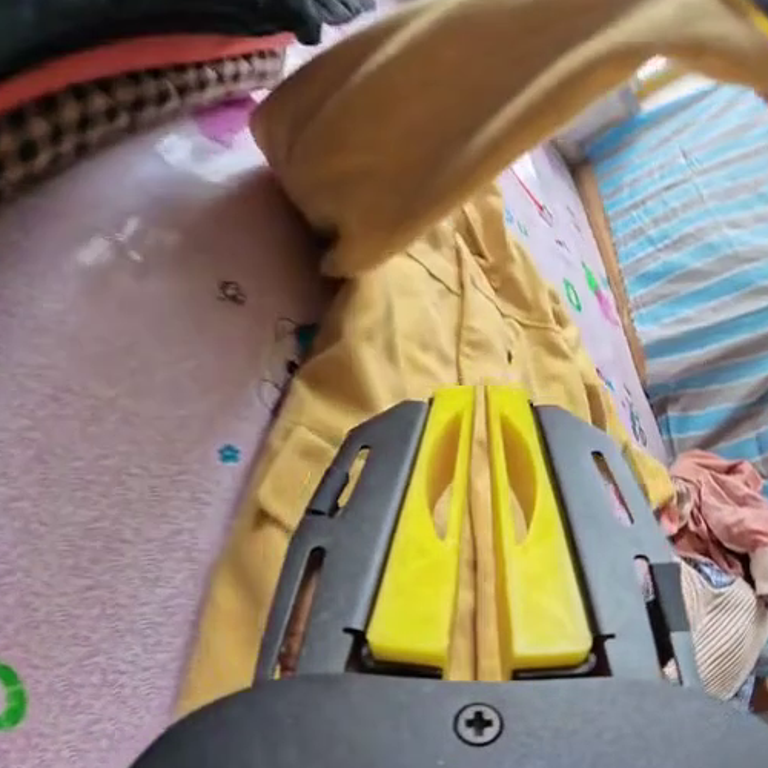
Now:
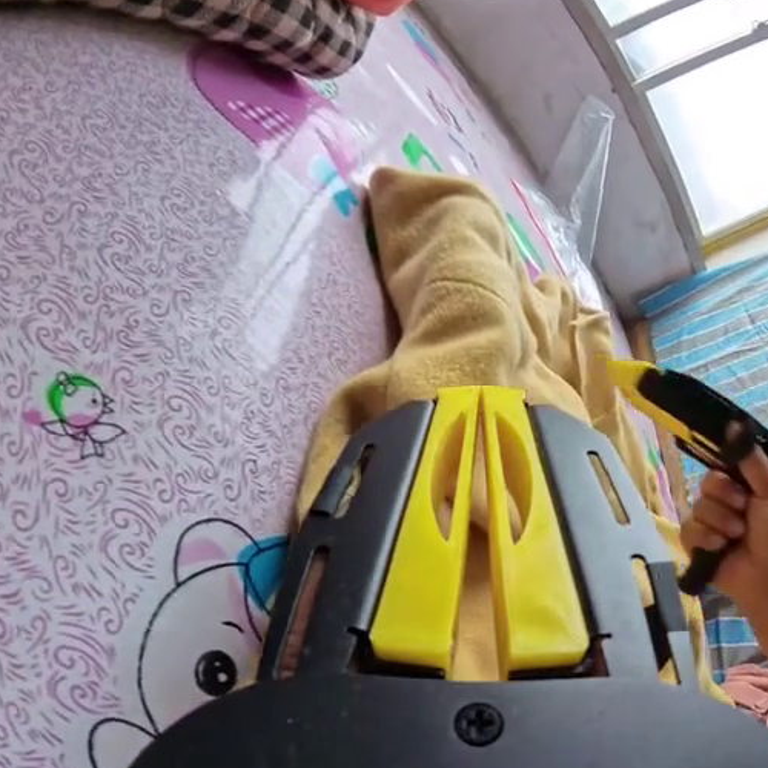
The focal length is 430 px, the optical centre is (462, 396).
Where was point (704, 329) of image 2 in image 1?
[643, 169]
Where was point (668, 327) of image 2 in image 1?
[611, 171]
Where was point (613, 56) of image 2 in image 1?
out of view
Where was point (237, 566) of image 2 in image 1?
[291, 333]
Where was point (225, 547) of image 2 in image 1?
[285, 326]
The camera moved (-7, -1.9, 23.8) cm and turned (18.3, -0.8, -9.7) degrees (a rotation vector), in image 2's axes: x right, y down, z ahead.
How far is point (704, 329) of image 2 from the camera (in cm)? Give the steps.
In image 1: (643, 169)
Lens distortion: too large to triangulate
Depth: about 153.3 cm
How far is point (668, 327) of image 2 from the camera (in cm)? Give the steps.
In image 1: (611, 171)
Lens distortion: too large to triangulate
Depth: about 167.9 cm
